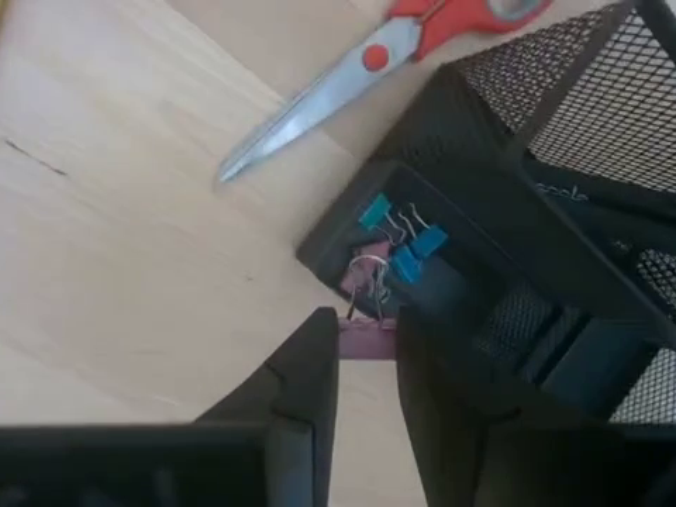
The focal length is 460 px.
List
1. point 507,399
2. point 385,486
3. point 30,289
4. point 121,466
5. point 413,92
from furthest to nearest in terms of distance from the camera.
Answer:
1. point 385,486
2. point 413,92
3. point 30,289
4. point 507,399
5. point 121,466

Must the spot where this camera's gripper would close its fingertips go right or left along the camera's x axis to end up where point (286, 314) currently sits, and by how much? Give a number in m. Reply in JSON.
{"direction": "left", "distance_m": 0.032}

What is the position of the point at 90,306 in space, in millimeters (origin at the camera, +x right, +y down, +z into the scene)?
(-98, 21, 180)

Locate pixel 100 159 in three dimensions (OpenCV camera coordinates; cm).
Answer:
(-9.0, -3.5, 17.1)

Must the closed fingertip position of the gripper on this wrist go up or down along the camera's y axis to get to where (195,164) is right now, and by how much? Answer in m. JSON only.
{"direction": "up", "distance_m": 0.054}

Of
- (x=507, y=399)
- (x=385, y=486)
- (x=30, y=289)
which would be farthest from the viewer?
(x=385, y=486)

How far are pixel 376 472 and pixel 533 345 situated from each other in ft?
0.33

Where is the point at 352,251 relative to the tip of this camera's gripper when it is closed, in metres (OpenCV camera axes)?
(-0.002, -0.019, 0.087)

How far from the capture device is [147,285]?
7.27 inches

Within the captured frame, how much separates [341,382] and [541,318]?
9.8 cm

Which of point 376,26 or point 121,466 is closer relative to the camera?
point 121,466

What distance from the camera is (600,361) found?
252mm

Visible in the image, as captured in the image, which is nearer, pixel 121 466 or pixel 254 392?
pixel 121 466

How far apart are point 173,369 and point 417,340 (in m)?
0.14

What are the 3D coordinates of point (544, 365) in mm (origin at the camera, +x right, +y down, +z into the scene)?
(96, 52, 214)

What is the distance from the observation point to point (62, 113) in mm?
163

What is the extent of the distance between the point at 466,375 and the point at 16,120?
0.569 feet

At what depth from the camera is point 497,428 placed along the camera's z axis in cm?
6.2

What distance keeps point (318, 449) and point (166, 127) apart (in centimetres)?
15.0

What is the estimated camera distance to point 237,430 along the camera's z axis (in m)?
0.04

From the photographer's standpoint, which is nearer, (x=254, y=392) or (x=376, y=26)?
(x=254, y=392)

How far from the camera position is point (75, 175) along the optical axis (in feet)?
0.55

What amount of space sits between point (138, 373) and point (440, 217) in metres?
0.14

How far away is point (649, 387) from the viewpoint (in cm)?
25.3

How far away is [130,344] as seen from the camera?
0.19m

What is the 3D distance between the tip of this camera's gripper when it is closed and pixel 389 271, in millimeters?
94

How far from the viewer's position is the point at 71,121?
0.17 meters
